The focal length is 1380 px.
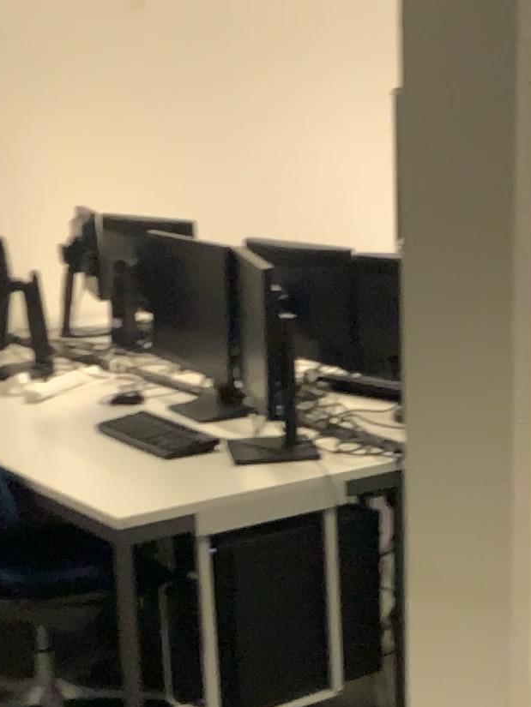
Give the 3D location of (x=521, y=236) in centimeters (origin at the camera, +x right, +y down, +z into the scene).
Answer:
(33, -15, 179)

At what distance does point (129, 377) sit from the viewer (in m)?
4.51

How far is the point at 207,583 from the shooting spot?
3178 millimetres

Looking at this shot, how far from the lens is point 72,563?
3.46 m

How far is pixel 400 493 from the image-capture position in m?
2.07

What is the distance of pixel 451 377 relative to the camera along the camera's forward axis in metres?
1.96

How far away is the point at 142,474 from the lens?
329cm

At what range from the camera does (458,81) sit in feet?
6.10

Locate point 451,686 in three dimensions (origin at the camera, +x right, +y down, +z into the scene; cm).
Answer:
(28, 50, 204)

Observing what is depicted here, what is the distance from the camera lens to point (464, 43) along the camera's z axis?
184cm

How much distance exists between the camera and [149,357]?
4.66 metres
